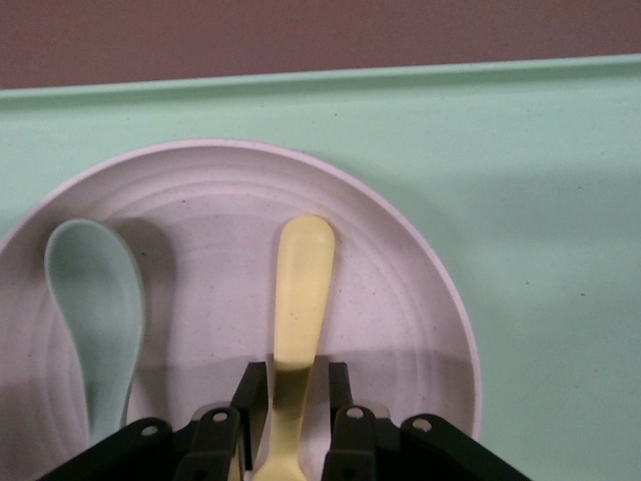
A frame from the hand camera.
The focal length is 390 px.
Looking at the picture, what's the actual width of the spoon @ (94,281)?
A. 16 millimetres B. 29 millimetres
B. 29 millimetres
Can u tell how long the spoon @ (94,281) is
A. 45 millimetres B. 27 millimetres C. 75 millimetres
C. 75 millimetres
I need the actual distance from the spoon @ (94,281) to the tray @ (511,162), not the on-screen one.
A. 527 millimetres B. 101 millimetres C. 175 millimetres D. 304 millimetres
C. 175 millimetres
